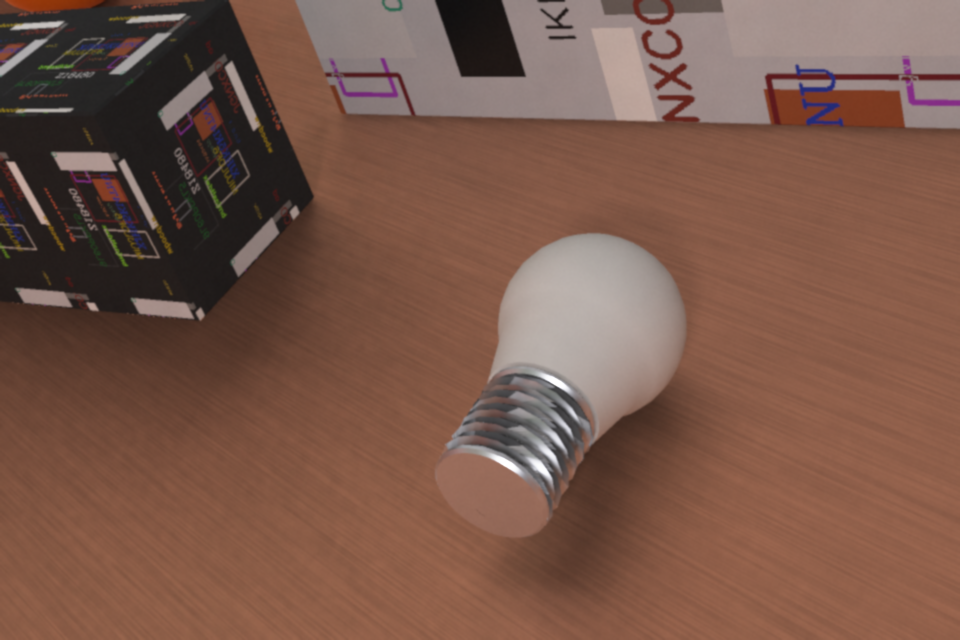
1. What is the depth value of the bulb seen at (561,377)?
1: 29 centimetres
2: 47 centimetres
1
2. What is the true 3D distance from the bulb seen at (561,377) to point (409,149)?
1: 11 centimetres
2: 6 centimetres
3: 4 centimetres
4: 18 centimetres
4
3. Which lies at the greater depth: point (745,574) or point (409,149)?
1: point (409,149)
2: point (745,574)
1
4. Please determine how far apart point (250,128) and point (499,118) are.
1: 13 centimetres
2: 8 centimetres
2
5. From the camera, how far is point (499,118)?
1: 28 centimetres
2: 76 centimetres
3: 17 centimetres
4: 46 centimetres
4
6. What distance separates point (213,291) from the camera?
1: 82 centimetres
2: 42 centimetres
2
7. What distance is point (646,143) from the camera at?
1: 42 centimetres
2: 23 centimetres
1
